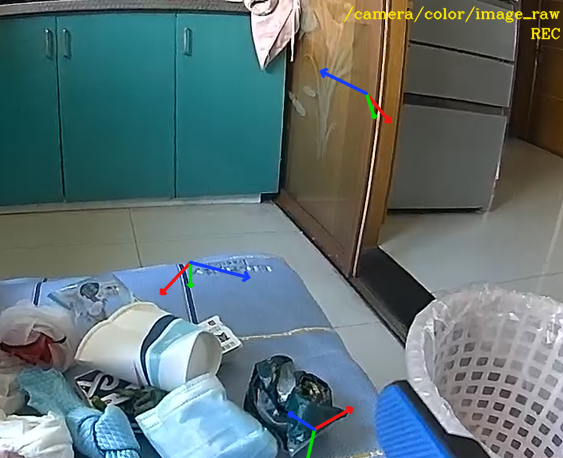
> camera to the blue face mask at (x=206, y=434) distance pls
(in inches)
The blue face mask at (x=206, y=434) has a depth from the camera of 11.0 inches.
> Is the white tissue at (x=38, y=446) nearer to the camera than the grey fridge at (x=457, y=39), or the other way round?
Comparing the grey fridge at (x=457, y=39) and the white tissue at (x=38, y=446), the smaller distance from the camera belongs to the white tissue.
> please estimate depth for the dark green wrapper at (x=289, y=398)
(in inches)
Seen from the camera, the dark green wrapper at (x=289, y=398) lies at a depth of 12.1 inches.
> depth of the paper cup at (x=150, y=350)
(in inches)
The distance between the lens and the paper cup at (x=150, y=350) is 12.6 inches.
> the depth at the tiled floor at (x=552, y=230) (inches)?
Seen from the camera, the tiled floor at (x=552, y=230) lies at a depth of 87.2 inches.
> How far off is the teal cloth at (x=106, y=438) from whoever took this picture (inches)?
Seen from the camera, the teal cloth at (x=106, y=438) lies at a depth of 11.0 inches.
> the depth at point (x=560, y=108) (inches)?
The distance from the camera to point (x=560, y=108) comes out to 158.3 inches.
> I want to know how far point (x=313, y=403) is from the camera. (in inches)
The picture puts point (x=313, y=403) at a depth of 11.9 inches.
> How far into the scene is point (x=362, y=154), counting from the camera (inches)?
The estimated depth of point (x=362, y=154) from the camera is 55.0 inches.
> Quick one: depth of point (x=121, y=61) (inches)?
Point (x=121, y=61) has a depth from the camera of 61.6 inches.
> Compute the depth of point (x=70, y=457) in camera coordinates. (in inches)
The range from the camera to point (x=70, y=457) is 10.2 inches.
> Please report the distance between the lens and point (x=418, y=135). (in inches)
The estimated depth of point (x=418, y=135) from the camera is 76.0 inches.
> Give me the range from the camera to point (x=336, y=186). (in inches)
The distance between the lens and point (x=336, y=186) is 61.5 inches.
